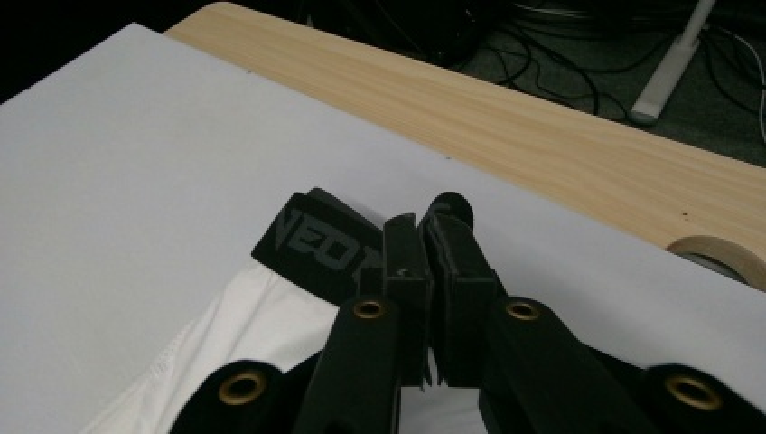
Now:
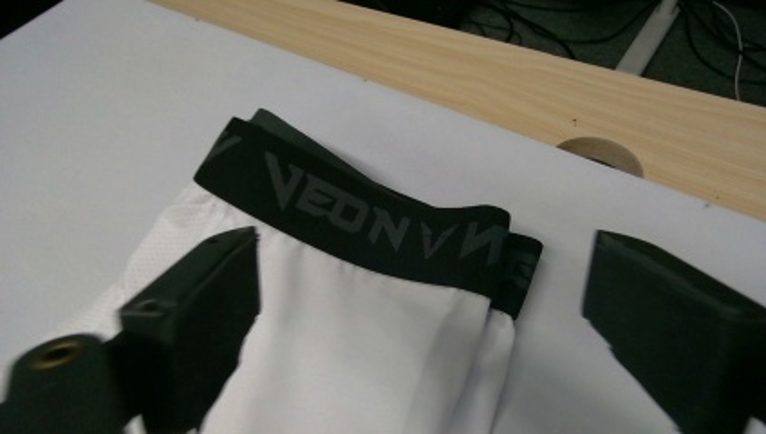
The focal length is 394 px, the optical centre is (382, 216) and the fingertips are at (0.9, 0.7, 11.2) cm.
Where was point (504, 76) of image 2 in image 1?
[594, 154]
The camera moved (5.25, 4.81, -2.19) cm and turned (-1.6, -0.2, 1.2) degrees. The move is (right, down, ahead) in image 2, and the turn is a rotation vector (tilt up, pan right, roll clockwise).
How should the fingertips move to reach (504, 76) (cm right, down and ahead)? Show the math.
Match in image 1: (594, 154)
Lens distortion: small
Without the rotation = (594, 154) rotated by (1.6, 0.2, -1.2) degrees = (595, 138)
Parallax in x = 595 - 504 = 91 px
Pixels from centre = 595 - 382 = 213 px
Depth = (focal length * move right - pixels from centre * move ahead) / parallax = (394 * 5.25 - 213 * (-2.19)) / 91 = (2068.5 - (-466.47)) / 91 = 2534.97 / 91 = 27.9 cm
Right of the camera = (x - centre x) * depth / focal length = (504 - 382) * 27.9 / 394 = 8.6 cm
Down from the camera = (y - centre y) * depth / focal length = (76 - 216) * 27.9 / 394 = -9.9 cm
From the fingertips = (right, down, depth) - fingertips = (8.6, -9.9, 27.9) - (0.9, 0.7, 11.2) = (7.7, -10.6, 16.7) cm
Between the fingers? no
